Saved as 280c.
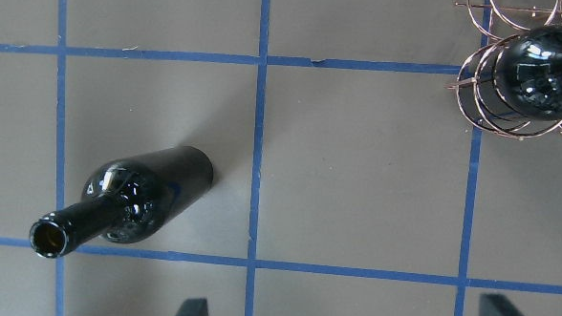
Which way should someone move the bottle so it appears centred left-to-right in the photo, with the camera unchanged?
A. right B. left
A
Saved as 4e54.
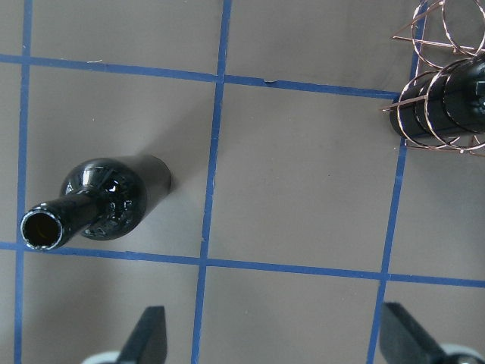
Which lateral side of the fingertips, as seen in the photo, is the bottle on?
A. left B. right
A
